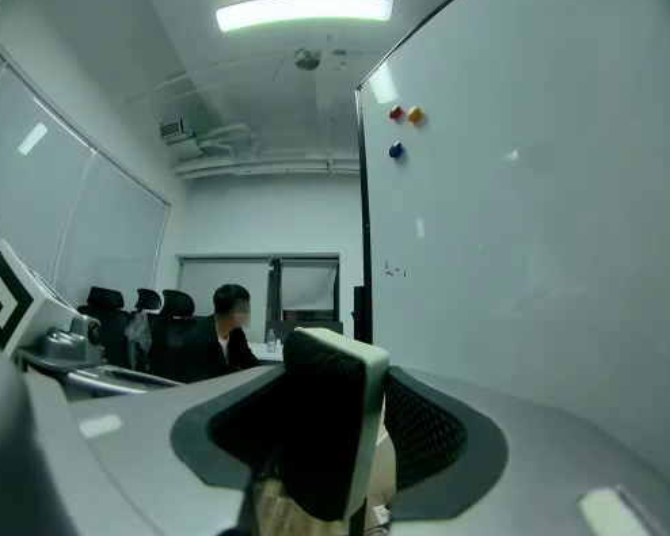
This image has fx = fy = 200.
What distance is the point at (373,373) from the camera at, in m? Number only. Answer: 0.086
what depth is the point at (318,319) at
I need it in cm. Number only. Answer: 239.4
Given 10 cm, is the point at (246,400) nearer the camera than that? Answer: Yes.
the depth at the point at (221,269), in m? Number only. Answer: 2.357
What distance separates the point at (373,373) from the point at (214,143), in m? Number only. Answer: 3.003
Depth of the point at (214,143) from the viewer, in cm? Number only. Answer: 212.5
